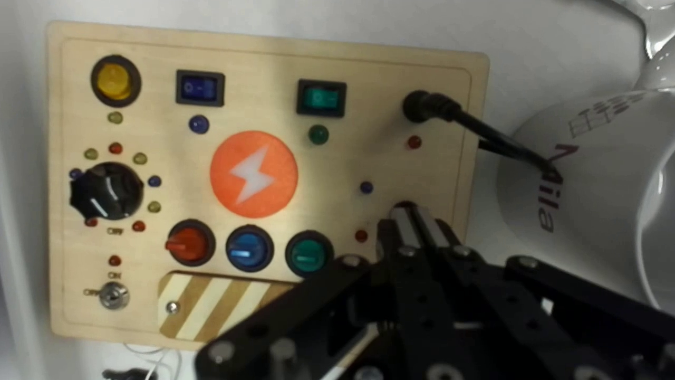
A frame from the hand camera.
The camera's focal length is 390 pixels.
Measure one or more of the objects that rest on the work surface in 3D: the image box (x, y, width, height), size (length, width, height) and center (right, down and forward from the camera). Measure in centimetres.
black plastic part: [402, 90, 158, 86]; [5.1, 1.1, 6.9]; [5.0, -2.3, 15.9] cm
black plastic part: [70, 162, 73, 58]; [2.3, 2.3, 4.2]; [-9.9, -0.2, 18.3] cm

